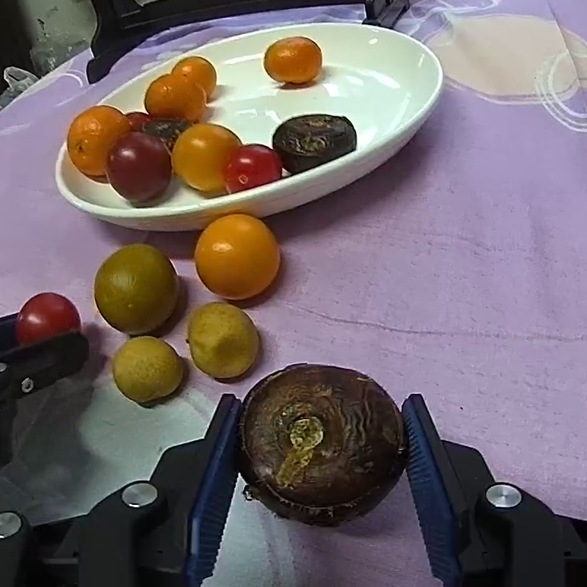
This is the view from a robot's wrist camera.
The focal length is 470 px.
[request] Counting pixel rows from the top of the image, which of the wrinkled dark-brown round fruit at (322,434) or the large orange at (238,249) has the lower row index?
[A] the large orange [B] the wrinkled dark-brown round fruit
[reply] A
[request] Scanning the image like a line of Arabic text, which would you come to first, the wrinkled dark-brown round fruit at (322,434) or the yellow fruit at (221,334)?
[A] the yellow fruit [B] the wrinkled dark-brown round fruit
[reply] B
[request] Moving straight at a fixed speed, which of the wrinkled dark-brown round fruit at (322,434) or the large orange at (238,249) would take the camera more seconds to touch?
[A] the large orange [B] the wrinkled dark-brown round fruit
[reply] A
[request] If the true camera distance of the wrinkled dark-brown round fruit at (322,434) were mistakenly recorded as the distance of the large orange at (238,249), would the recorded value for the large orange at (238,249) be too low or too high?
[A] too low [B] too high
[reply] A
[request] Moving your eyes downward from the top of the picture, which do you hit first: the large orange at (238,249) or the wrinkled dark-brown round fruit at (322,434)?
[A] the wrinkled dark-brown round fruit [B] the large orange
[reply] B
